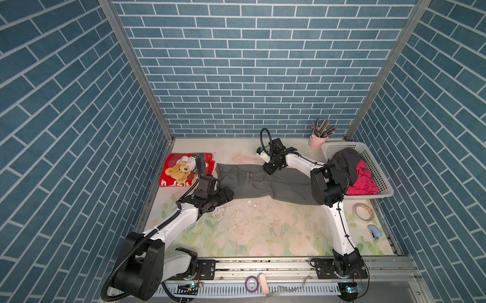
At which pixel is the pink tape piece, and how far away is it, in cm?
(263, 282), 69.9 cm
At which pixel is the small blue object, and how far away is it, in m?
(375, 233), 0.825 m
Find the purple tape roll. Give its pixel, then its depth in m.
(251, 276), 0.741 m
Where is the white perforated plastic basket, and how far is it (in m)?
(385, 189), 0.914 m
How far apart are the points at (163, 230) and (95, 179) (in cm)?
39.9
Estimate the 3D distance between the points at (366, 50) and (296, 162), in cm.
62.9
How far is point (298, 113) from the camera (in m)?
1.125
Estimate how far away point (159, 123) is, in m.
1.142
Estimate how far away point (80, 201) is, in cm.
60.7
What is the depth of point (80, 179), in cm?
60.4
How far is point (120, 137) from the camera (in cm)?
79.8
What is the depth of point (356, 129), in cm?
119.5
